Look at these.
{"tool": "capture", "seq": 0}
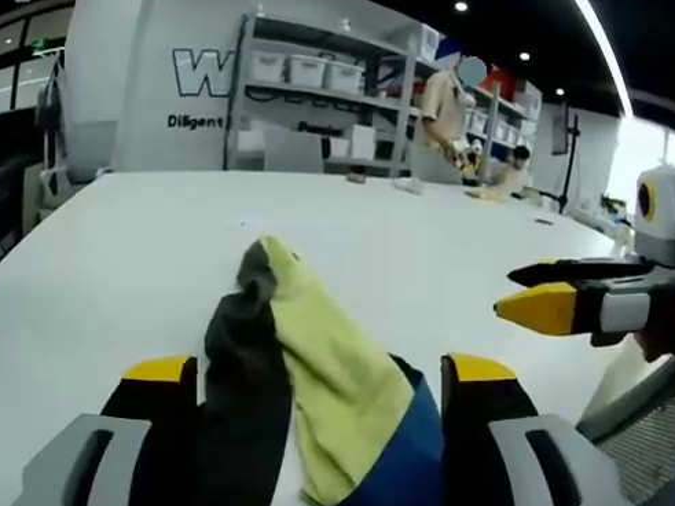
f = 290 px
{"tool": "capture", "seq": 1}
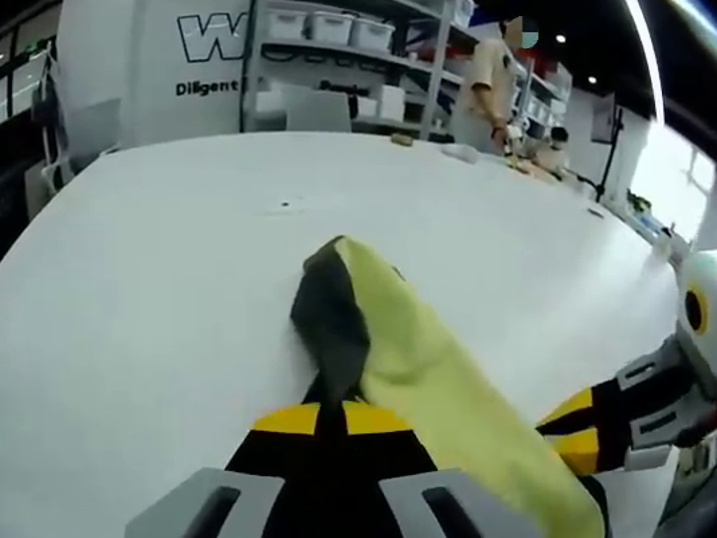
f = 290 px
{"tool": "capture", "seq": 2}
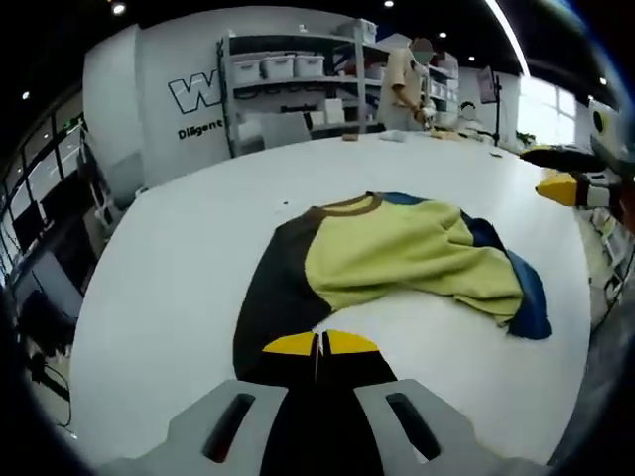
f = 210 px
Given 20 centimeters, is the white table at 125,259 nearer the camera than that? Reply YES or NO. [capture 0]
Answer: NO
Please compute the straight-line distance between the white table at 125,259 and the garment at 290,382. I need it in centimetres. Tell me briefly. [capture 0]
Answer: Roughly 32 centimeters in a straight line.
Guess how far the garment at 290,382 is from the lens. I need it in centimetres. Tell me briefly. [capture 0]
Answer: Roughly 23 centimeters from the viewpoint.
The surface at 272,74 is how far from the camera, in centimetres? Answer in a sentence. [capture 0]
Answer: It's 186 centimeters away.
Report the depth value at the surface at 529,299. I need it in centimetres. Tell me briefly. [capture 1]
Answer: Close to 29 centimeters.
